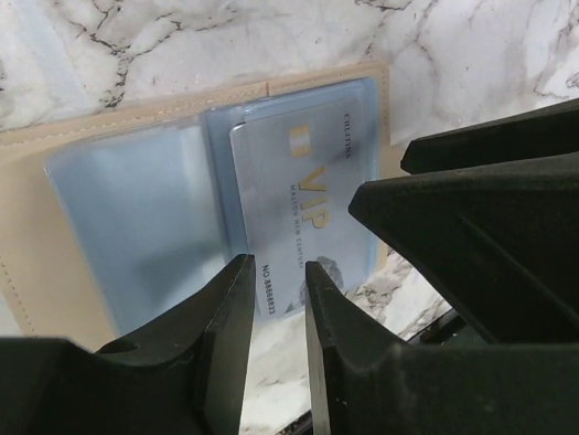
**Question:** From the camera's point of view, which is nearer: the point at 368,89 or the point at 121,178?
**Answer:** the point at 121,178

**Question:** So how far is the point at 561,140 from the point at 121,178? A rough figure will do. Say it as you would aloud.
**Answer:** fifteen centimetres

**Question:** What's the distance from my viewpoint to the point at 501,46? A rough figure will do. Say it as you would aloud.
**Answer:** twenty-two centimetres

**Question:** For this image, determine the depth of the point at 54,109. A rough figure will do. Say it as you would aloud.
**Answer:** thirteen centimetres

**Question:** depth from camera for the point at 555,46
A rough figure will do. Say it as you would aloud.
**Answer:** twenty-four centimetres

**Question:** How far away from the viewer does the point at 561,140 sit? A rough figure will do. Say it as you would aloud.
**Answer:** fourteen centimetres

**Question:** How far back from the lens is the point at 55,156? A rough figure will do. Say it as you would aloud.
**Answer:** thirteen centimetres

